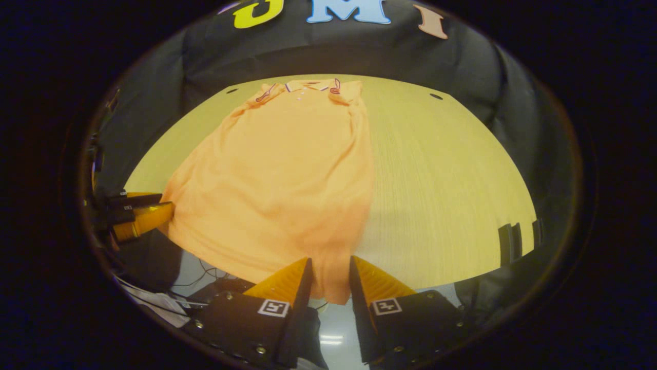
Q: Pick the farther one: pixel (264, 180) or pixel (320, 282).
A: pixel (264, 180)
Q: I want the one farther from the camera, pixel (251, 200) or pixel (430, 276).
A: pixel (251, 200)
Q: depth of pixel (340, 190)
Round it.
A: 18 cm
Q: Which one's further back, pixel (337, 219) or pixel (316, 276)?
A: pixel (337, 219)
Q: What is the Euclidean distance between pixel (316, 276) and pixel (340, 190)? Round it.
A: 10 cm
